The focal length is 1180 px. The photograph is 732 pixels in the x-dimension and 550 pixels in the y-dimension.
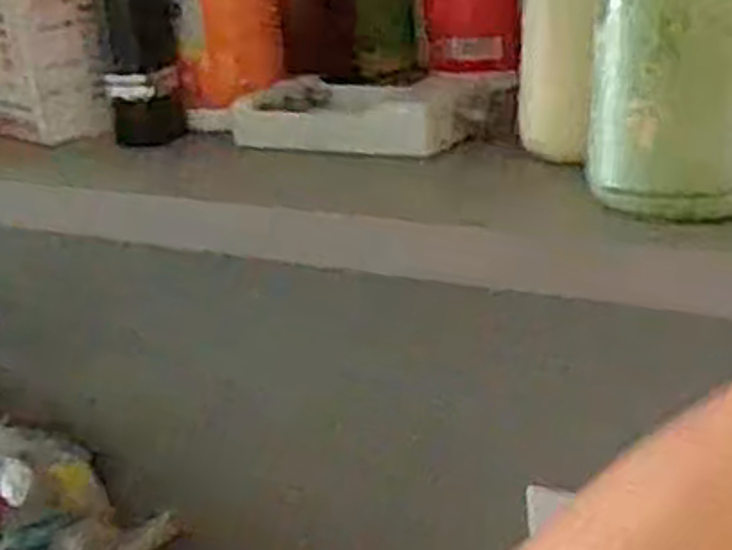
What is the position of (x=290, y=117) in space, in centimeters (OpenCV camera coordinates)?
(-2.8, -5.9, 44.1)

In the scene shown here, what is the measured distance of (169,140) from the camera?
0.467 meters

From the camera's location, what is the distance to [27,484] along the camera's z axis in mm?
925

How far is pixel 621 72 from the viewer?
30.3 cm

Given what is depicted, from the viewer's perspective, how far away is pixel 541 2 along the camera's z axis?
0.360m

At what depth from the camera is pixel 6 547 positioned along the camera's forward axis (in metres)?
0.927

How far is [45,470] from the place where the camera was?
0.931 m

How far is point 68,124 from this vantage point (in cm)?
46.6

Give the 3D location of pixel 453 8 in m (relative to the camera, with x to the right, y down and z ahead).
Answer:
(0.036, -0.110, 0.478)

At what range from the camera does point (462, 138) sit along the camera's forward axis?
403 millimetres

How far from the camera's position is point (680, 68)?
11.44 inches

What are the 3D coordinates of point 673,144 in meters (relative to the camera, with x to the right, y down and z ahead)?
(0.078, -0.033, 0.295)
